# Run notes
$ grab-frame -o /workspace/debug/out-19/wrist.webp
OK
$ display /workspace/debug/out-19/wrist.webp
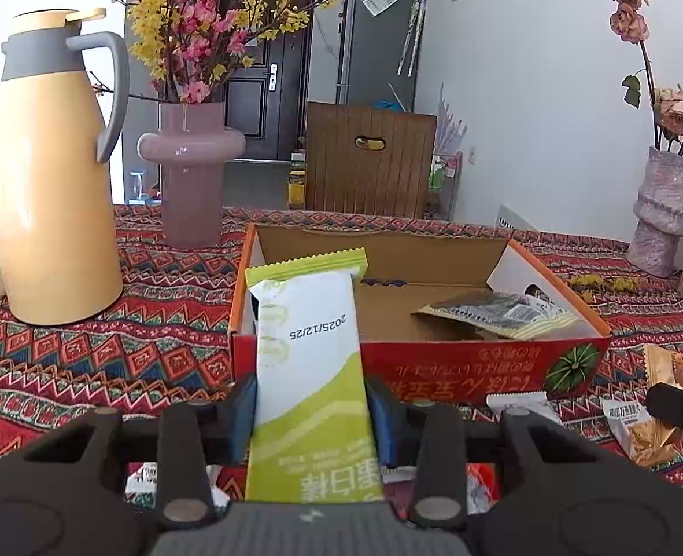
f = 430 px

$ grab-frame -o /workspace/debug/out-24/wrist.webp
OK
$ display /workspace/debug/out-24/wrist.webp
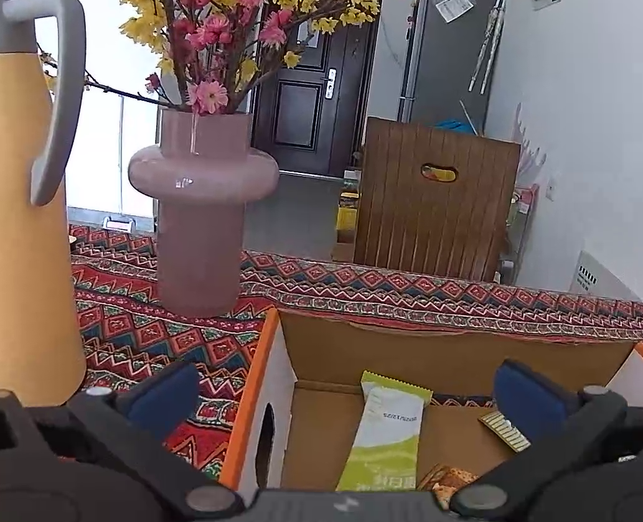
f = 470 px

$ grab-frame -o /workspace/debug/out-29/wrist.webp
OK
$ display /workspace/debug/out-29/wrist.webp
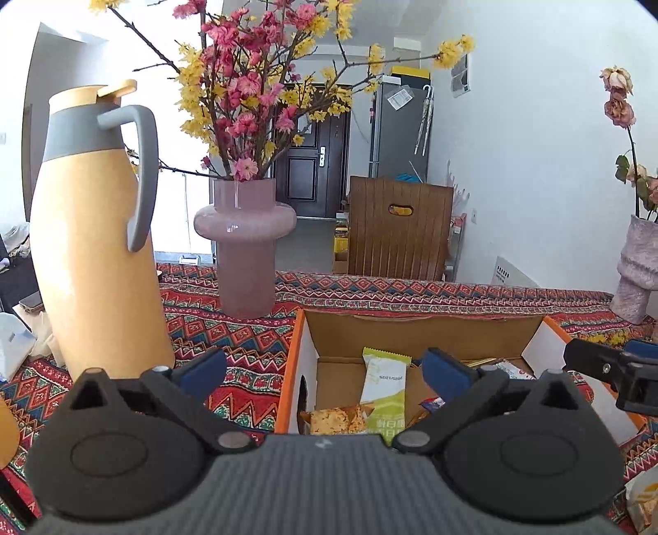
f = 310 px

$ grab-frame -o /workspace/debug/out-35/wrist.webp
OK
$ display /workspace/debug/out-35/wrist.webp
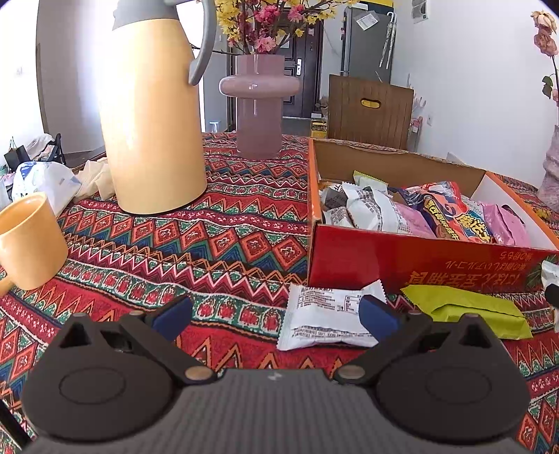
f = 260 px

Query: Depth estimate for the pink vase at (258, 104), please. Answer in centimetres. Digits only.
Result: 42.3
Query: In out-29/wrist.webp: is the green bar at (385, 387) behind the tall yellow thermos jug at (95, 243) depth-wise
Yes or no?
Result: Yes
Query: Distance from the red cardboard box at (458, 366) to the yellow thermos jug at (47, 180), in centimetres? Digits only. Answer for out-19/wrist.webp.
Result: 38.3
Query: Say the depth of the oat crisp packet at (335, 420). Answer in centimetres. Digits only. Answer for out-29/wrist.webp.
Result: 21.4
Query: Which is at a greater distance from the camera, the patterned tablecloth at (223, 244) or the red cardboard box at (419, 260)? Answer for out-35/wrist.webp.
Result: patterned tablecloth
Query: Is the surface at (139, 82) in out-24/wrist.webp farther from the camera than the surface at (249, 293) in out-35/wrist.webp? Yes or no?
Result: Yes
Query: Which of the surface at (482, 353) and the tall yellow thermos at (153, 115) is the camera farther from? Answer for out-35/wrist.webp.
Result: tall yellow thermos at (153, 115)
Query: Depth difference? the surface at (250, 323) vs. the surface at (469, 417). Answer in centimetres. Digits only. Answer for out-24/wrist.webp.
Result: 10.2
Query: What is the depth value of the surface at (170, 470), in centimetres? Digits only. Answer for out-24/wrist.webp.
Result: 6.7
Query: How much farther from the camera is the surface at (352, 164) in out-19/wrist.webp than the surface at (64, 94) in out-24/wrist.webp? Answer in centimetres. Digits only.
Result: 106.3
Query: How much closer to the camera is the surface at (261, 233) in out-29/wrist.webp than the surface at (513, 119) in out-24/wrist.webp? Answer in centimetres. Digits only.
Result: 190.6
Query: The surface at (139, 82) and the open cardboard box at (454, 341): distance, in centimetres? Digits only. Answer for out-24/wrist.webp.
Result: 262.7
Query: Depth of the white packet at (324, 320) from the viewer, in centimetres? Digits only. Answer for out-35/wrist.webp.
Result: 18.3
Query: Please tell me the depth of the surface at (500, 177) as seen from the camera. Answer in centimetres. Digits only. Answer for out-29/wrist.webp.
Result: 140.4
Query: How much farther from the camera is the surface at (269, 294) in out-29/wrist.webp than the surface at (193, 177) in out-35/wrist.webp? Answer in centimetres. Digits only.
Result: 13.0
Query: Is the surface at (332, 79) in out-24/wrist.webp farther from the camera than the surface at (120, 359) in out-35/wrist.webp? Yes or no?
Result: Yes
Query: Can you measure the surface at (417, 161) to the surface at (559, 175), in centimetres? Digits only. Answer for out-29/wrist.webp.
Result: 199.9
